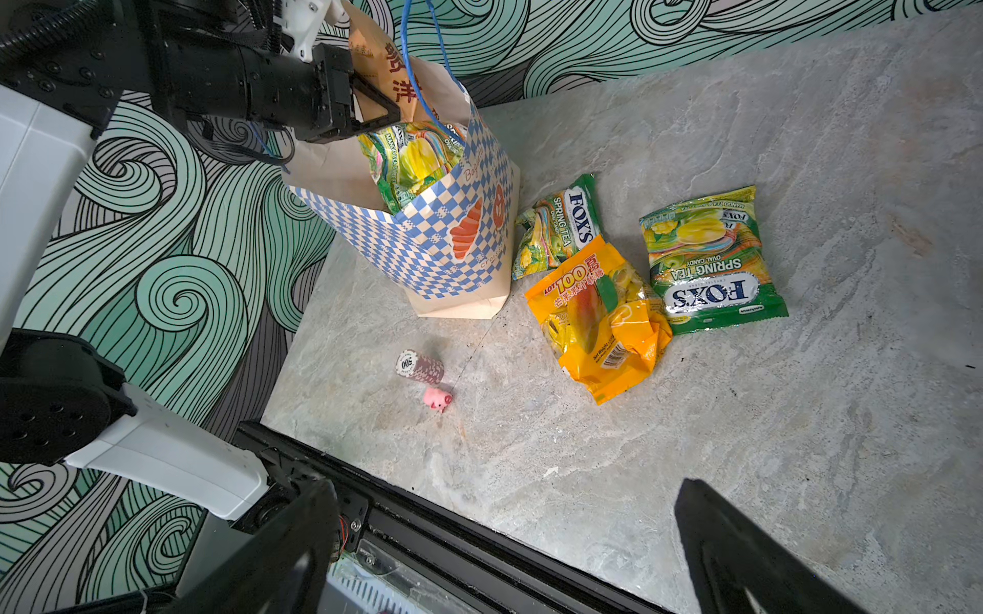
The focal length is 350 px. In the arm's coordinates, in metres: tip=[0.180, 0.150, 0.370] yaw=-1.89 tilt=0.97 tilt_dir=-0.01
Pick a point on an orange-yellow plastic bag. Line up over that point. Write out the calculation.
Orange-yellow plastic bag: at (595, 310)
Spot straight below the gripper: (632, 479)
Gap right in the image ≈ -0.008 m
Gap up in the image ≈ 0.172 m
Image right, in the arm's axes = (cos(yaw), sin(yaw)) = (cos(-1.89), sin(-1.89)) = (-0.314, -0.949)
Image up, in the arm's axes = (-sin(yaw), cos(yaw)) = (0.949, -0.314)
Move = gap right * image right + gap up * image up = -0.008 * (-0.314, -0.949) + 0.172 * (0.949, -0.314) = (0.166, -0.046) m
Goal = tip + move = (0.180, 0.150) + (0.166, -0.046) = (0.346, 0.104) m
Length of the move = sqrt(0.166^2 + (-0.046)^2) = 0.172 m
Lined up before the move (within 0.02 m)? 0.172 >= 0.02, so no
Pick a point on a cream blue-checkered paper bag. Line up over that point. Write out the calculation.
Cream blue-checkered paper bag: at (452, 269)
Spot straight below the gripper: (632, 479)
Gap right in the image ≈ -0.168 m
Gap up in the image ≈ 0.226 m
Image right, in the arm's axes = (cos(yaw), sin(yaw)) = (cos(-1.89), sin(-1.89)) = (-0.314, -0.949)
Image up, in the arm's axes = (-sin(yaw), cos(yaw)) = (0.949, -0.314)
Move = gap right * image right + gap up * image up = -0.168 * (-0.314, -0.949) + 0.226 * (0.949, -0.314) = (0.267, 0.088) m
Goal = tip + move = (0.180, 0.150) + (0.267, 0.088) = (0.447, 0.238) m
Length of the move = sqrt(0.267^2 + 0.088^2) = 0.281 m
Lined up before the move (within 0.02 m)? 0.281 >= 0.02, so no
